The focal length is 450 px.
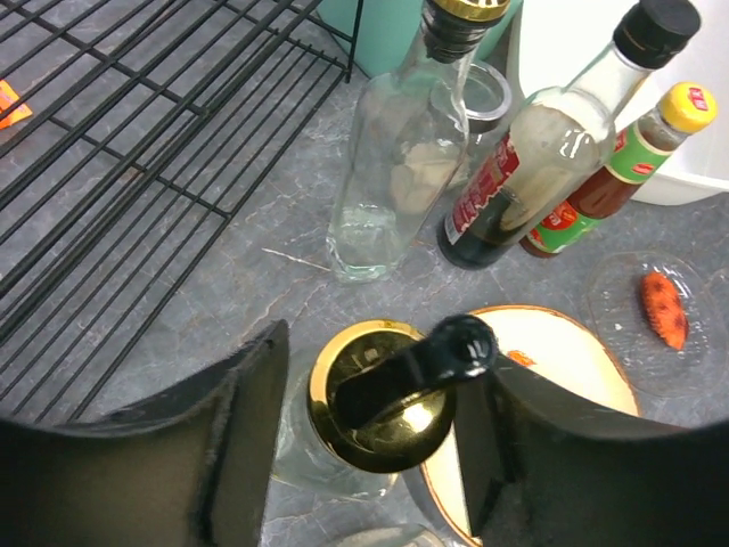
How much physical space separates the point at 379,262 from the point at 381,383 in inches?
10.44

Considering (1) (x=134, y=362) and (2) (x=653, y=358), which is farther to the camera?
(2) (x=653, y=358)

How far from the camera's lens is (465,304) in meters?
0.407

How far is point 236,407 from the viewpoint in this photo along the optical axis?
0.092 m

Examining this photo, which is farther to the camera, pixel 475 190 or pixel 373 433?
pixel 475 190

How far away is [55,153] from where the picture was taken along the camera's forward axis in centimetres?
36.4

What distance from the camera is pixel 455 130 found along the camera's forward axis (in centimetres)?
22.4

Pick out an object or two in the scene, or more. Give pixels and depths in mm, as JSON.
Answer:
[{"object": "gold-capped bottle", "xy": [382, 399], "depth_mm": 91}]

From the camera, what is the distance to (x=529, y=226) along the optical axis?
1.127 ft

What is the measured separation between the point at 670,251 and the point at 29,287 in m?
0.597

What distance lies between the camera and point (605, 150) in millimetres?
265

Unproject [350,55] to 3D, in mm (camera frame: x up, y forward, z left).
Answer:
(223, 451, 22)

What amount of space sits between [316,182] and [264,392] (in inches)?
13.00

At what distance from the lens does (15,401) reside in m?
0.310

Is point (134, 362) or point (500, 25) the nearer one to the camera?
point (134, 362)

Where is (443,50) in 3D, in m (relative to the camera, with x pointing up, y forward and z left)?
(0.092, 0.183, -0.030)

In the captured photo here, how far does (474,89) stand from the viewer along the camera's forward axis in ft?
1.209

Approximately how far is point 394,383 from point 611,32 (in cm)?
69.7
